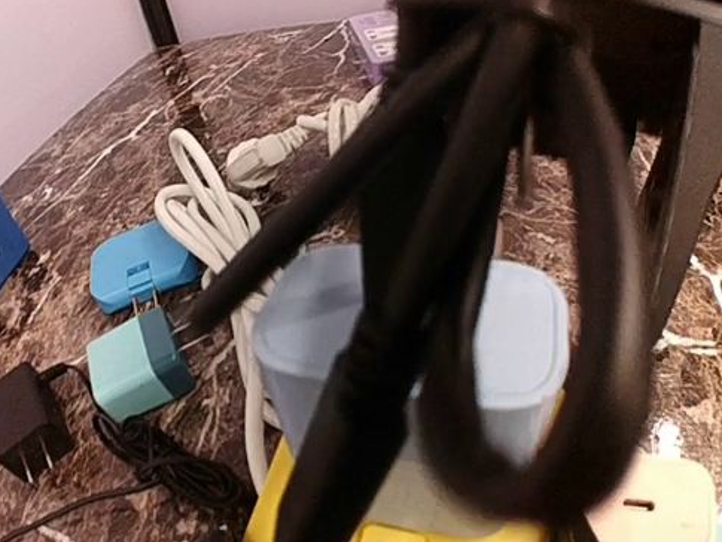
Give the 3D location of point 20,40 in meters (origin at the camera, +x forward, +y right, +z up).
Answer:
(0.468, -0.399, 0.275)

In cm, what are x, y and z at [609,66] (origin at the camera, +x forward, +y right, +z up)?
(12.0, 6.8, 5.6)

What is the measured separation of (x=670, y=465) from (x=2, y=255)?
1.299ft

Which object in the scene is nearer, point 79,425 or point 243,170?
point 79,425

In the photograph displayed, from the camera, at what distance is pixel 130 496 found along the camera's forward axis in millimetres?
190

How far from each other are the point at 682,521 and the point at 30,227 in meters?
0.45

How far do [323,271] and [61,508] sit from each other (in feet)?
0.65

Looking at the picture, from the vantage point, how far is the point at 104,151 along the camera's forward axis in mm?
437

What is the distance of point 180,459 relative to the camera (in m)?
0.19

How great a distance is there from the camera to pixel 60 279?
0.30 metres

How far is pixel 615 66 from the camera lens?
0.12 m

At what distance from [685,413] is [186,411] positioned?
22.2 cm

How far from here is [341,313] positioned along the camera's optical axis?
6.9cm

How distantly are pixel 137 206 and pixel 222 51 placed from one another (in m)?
0.33

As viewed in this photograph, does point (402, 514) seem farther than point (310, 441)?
Yes

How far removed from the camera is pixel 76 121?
51.8 cm

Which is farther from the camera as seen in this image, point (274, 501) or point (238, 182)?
point (238, 182)

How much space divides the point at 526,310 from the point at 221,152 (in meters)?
0.36

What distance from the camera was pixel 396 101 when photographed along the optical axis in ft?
0.17

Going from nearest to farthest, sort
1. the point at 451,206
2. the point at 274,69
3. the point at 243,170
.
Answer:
the point at 451,206 < the point at 243,170 < the point at 274,69

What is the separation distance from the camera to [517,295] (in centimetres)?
6.8

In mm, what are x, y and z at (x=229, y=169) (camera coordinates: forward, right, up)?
(315, -83, 65)

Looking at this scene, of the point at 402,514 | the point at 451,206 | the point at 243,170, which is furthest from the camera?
the point at 243,170
